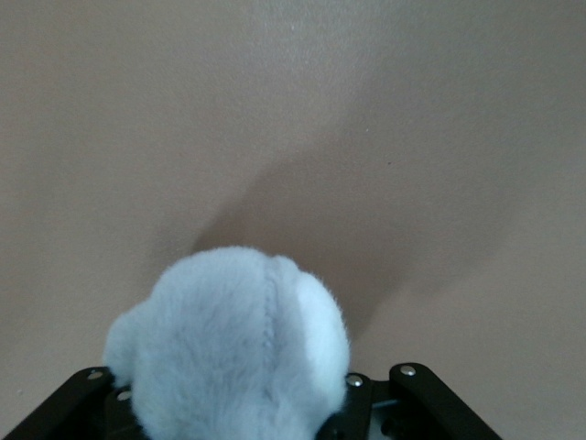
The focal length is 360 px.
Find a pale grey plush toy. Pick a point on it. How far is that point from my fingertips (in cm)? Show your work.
Where the fingertips would meet: pixel (271, 350), depth ≈ 16.4 cm
Pale grey plush toy: pixel (234, 350), depth ≈ 9.3 cm
Forward = object depth - fingertip depth = 9.3 - 16.4 = -7.1 cm
Right of the fingertips ≈ -0.5 cm
Down from the fingertips ≈ -2.6 cm
Straight-line distance = √(forward² + right² + down²) = √((-7.1)² + (-0.5)² + (-2.6)²) = 7.6 cm
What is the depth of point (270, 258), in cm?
12.5
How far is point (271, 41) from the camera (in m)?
0.155
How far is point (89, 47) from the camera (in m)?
0.156
